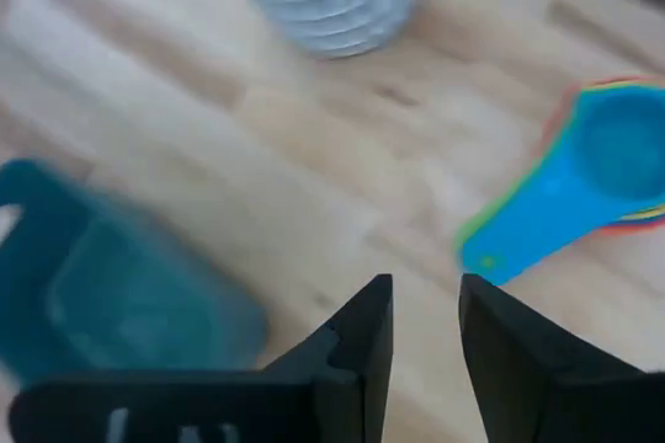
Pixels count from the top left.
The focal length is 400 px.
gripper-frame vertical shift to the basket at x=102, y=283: down by 4.0 inches
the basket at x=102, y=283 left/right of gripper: left
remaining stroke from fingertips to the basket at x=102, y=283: 7.3 inches
